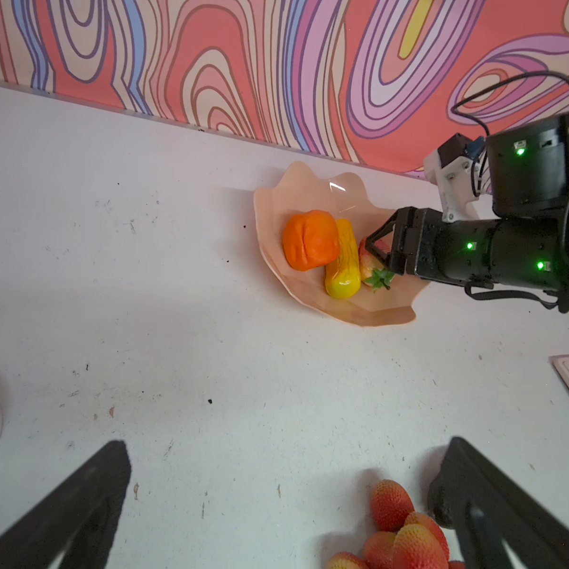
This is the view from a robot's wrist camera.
wrist cam: the strawberry at [390, 502] above or below the jaws' center line, how far
No need to be exact. Reply in plain English.
Answer:
Target offset 21 centimetres down.
How far ahead of the fingertips, in the direction they point, is the fruit bowl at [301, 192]? No need to be exact. Reply in plain English.
Answer:
I'd say 40 centimetres.
How far are the tips of the gripper jaws from the yellow gourd? No need to be exact. Reply in plain English.
Answer:
That's about 32 centimetres.
